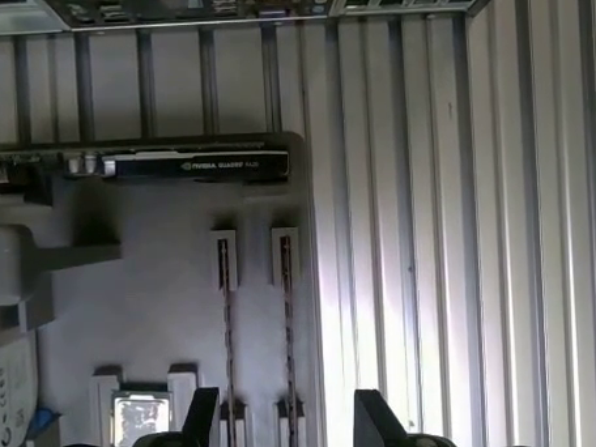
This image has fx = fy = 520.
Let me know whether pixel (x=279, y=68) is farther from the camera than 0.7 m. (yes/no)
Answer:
no
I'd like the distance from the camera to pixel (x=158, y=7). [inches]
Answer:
11.2 in
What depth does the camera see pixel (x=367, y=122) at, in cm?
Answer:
32.8 cm
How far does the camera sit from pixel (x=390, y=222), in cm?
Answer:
32.9 cm
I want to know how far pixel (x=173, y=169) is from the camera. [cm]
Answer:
24.2 cm
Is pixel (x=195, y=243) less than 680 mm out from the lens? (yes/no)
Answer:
yes
